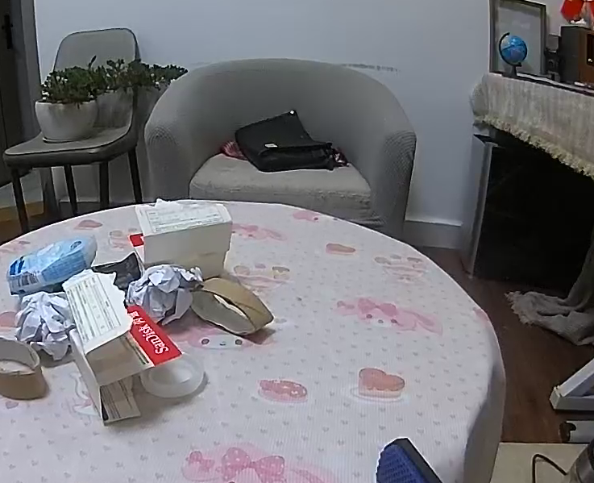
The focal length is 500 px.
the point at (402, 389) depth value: 0.295 m.
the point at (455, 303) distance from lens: 0.404 m.
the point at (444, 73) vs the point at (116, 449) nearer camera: The point at (116, 449).
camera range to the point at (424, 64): 1.697 m.
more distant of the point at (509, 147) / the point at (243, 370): The point at (509, 147).
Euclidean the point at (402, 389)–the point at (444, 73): 1.647 m.
